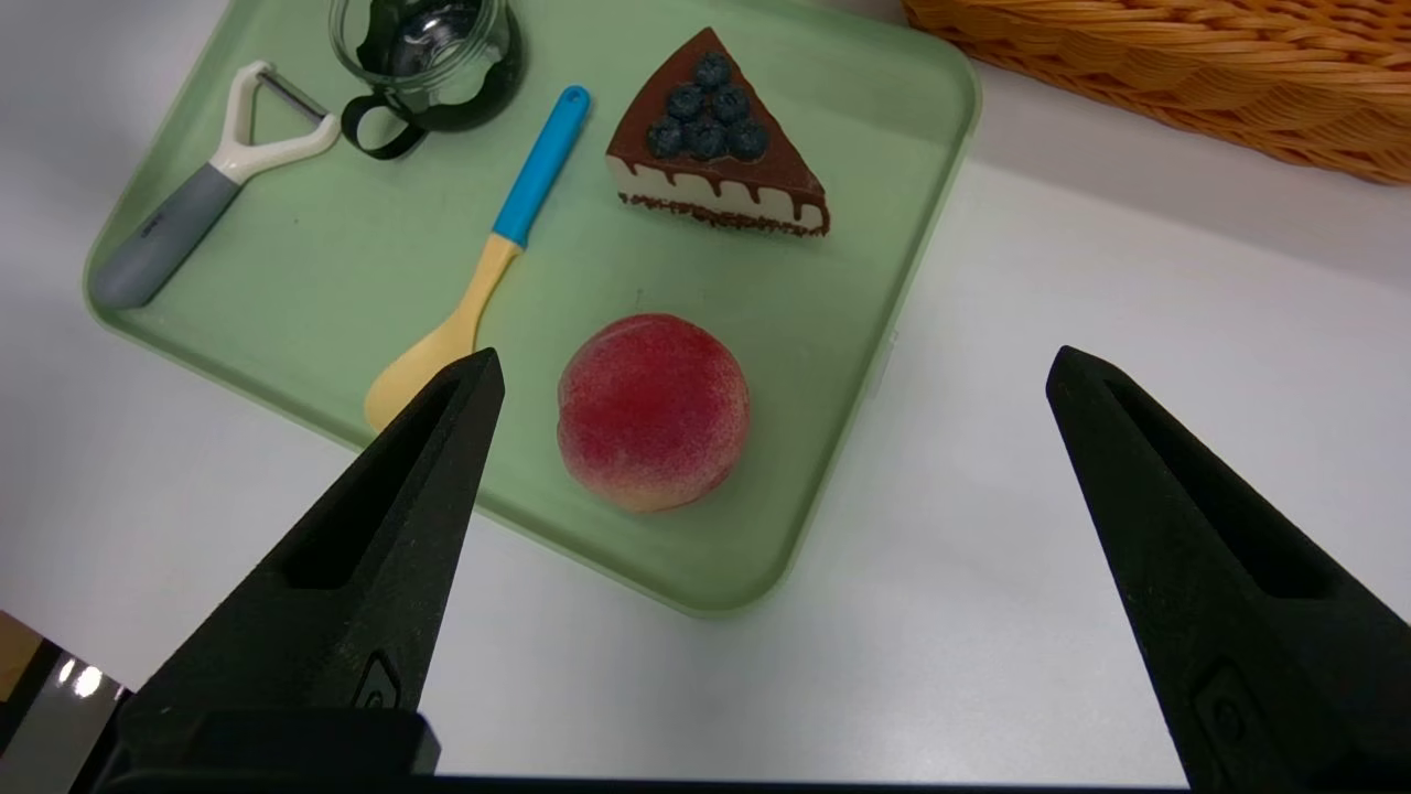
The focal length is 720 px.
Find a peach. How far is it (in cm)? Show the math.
Position in the image: (654, 395)
Edge pixels: (653, 314), (653, 511)
Size in the image = 511 - 314 = 197 px
Physical size ≈ 7.0 cm
Depth = focal length × physical size / size in the image = 720 × 7.0 / 197 = 25.6 cm
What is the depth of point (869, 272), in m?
0.307
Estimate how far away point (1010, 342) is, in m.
0.295
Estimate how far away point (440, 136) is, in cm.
35.3
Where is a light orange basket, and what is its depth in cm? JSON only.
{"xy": [1275, 75], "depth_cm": 21.8}
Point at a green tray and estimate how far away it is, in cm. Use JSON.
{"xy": [325, 274], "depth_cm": 34.7}
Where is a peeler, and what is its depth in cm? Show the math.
Position in the image: (125, 282)
Edge pixels: (125, 308), (298, 92)
Size in the image = √((298 - 125)² + (308 - 92)²) = 277 px
Physical size ≈ 13.7 cm
Depth = focal length × physical size / size in the image = 720 × 13.7 / 277 = 35.6 cm
